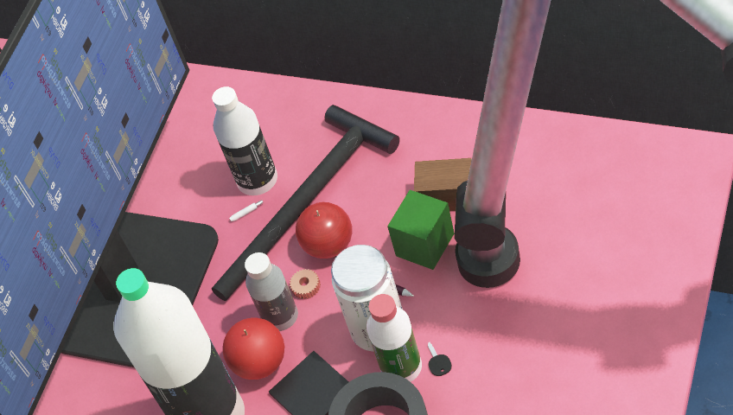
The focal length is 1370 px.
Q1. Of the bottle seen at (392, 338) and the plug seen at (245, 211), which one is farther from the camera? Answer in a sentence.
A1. The plug lies farther out.

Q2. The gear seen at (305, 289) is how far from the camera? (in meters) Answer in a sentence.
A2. It's roughly 1.73 m from the lens.

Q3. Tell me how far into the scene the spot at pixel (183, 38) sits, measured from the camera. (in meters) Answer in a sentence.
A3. I'd estimate 2.27 m.

